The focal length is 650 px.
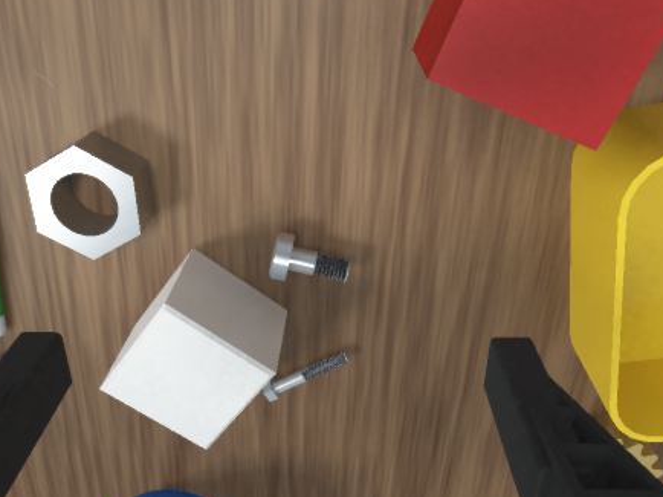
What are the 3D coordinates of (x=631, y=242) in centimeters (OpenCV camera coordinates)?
(12.0, -0.2, 25.7)

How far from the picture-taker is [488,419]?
11.86 inches

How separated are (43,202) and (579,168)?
197mm

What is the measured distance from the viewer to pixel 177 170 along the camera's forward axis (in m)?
0.25

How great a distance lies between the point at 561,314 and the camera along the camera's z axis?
0.28 m

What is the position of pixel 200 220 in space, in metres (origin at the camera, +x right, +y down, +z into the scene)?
(-0.053, -0.011, 0.262)

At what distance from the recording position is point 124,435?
1.024 ft

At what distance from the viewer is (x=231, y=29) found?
9.07 inches

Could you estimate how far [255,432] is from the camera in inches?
12.15

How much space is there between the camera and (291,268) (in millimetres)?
254

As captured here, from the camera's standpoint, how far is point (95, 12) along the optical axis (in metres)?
0.23

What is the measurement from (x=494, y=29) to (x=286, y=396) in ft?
0.62
